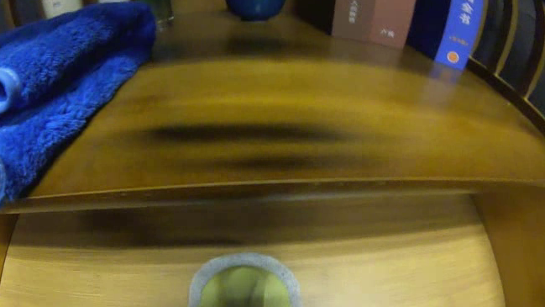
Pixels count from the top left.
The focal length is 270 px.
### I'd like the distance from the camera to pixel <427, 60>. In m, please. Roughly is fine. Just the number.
0.23

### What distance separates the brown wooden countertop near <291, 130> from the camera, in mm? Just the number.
116

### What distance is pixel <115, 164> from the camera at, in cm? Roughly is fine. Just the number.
10

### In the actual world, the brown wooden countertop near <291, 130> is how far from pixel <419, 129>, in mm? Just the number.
69

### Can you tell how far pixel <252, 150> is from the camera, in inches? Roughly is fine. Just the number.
4

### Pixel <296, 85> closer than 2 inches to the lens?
no

